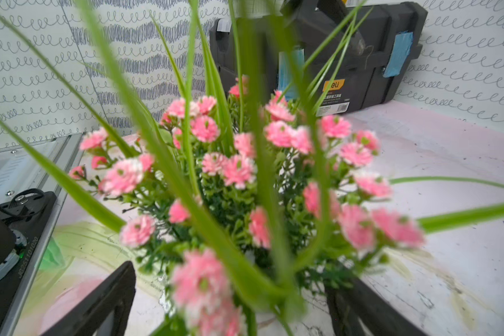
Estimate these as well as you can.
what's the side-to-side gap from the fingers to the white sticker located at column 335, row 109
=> Probably 22.2 centimeters to the right.
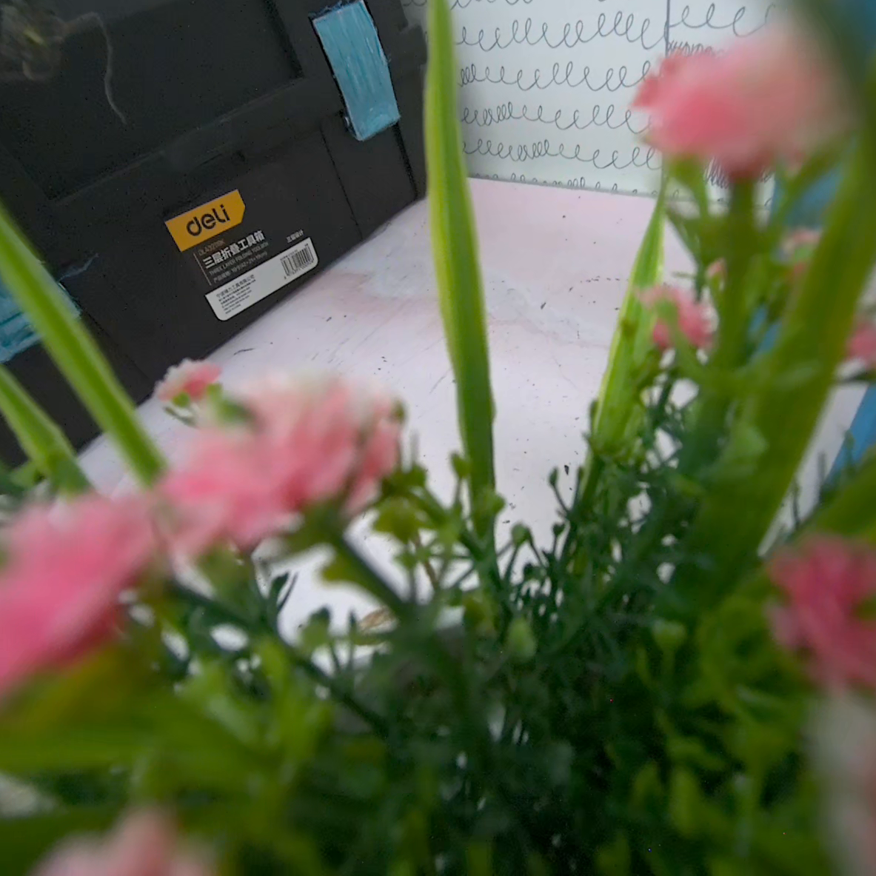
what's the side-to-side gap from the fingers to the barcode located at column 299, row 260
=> Probably 15.4 centimeters to the left.
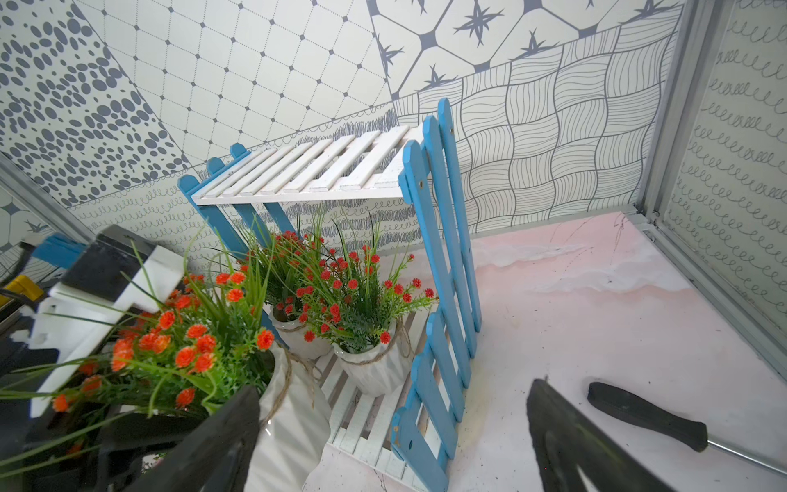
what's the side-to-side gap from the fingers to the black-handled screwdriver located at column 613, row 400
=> Probably 22.4 centimeters to the right.
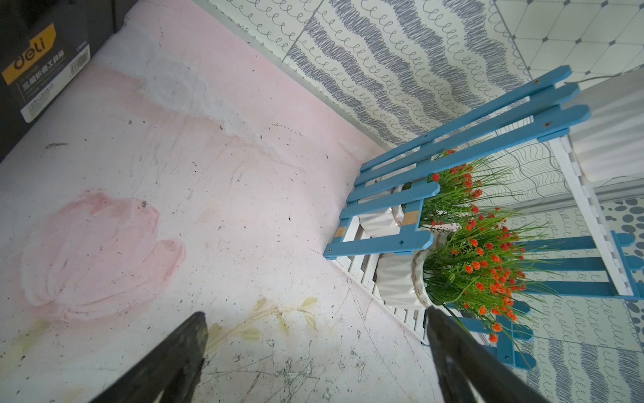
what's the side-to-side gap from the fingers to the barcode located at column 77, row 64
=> Probably 22.4 centimeters to the left.
